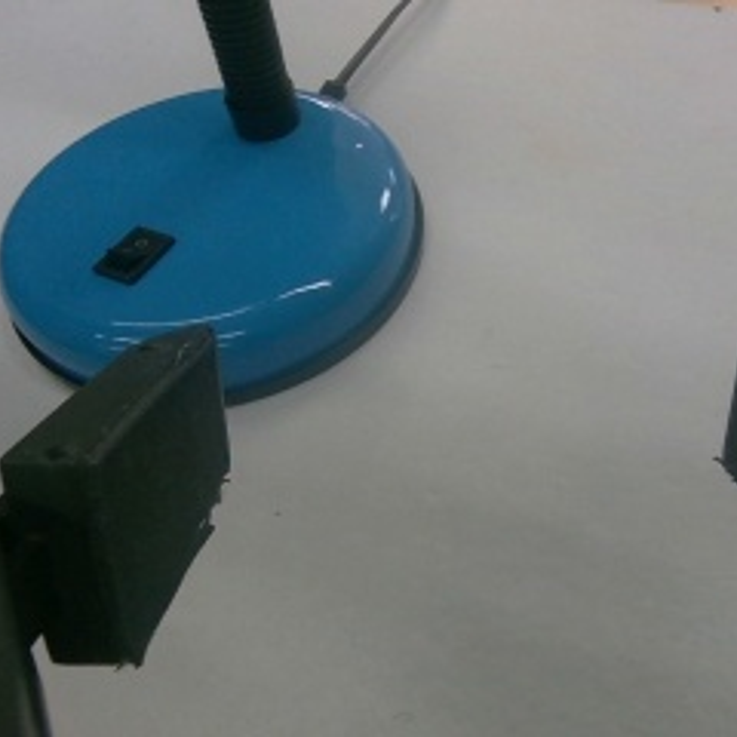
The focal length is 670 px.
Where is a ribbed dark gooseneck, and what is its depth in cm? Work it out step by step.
Pixel: (265, 118)
Endpoints: (221, 74), (281, 58)
Size in the image = √((281 - 221)² + (74 - 58)²) = 62 px
Physical size ≈ 2.0 cm
Distance = focal length × physical size / size in the image = 670 × 2.0 / 62 = 21.6 cm
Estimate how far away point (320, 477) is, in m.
0.18
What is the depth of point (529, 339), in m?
0.21
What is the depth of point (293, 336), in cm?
19.2
